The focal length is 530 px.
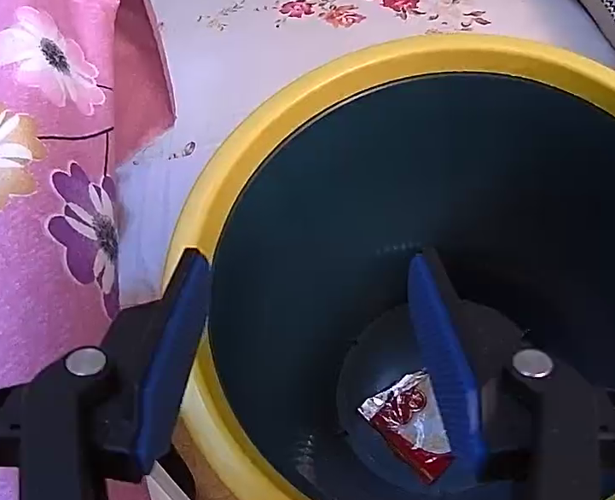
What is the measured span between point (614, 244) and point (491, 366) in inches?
7.73

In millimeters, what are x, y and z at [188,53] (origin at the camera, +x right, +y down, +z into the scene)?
(-247, -396, 1001)

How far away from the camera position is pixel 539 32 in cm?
85.9

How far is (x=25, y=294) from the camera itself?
15.5 cm

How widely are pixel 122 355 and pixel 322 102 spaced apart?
17.3cm

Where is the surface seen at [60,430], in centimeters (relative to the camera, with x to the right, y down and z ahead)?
(-3.4, 2.7, 6.6)

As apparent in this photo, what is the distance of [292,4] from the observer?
3.369 ft

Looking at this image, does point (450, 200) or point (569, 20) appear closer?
point (450, 200)

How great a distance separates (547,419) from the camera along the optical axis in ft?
0.226

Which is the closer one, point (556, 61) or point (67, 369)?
point (67, 369)

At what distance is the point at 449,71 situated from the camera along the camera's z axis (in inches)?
9.11

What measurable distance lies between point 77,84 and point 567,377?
0.823ft

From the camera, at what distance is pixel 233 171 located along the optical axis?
8.47 inches

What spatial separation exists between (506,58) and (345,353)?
253 mm

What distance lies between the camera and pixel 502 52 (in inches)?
8.65

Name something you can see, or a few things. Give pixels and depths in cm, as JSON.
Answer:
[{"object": "yellow-rimmed dark bin", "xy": [612, 229], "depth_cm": 23.3}, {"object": "red wrapper", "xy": [412, 420], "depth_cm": 36.0}]

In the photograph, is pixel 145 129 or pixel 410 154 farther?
pixel 145 129

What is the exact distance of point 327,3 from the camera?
100.6 centimetres
